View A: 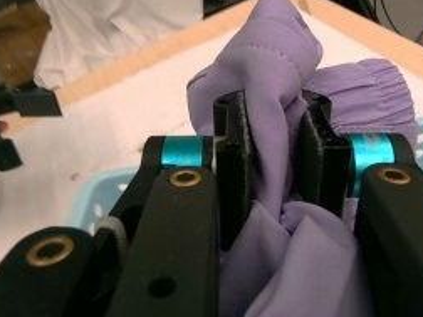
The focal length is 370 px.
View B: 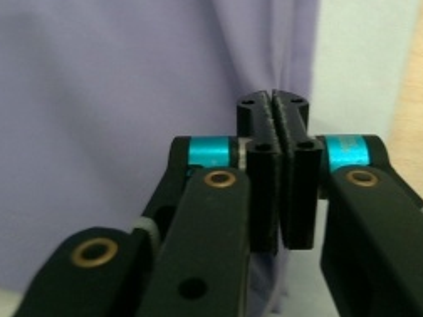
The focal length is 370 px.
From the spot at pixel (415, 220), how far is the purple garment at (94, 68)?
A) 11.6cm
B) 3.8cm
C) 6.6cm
A)
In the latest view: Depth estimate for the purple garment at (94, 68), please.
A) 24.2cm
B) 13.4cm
B)
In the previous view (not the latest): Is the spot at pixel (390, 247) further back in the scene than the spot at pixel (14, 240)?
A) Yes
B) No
B)
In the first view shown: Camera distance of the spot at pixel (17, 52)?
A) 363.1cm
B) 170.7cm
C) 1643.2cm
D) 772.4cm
B)
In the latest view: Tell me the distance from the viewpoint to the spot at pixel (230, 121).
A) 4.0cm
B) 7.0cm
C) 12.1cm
C)
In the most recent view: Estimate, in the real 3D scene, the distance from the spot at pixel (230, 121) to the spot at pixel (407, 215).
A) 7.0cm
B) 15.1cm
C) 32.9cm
A)
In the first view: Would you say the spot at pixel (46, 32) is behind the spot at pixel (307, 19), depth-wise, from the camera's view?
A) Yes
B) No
A)
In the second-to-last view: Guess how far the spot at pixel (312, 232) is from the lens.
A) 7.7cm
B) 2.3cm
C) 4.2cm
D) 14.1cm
A)
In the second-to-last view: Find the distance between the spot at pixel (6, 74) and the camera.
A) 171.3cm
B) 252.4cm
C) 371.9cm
A)
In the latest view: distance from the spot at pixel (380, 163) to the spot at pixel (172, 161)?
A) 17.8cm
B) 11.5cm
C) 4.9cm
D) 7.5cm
C)
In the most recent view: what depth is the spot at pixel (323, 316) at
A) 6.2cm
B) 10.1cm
B)
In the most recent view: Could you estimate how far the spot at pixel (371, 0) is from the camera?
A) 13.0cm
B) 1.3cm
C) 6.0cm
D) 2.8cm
A)
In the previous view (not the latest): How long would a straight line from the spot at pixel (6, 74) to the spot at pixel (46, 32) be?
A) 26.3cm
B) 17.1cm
A)
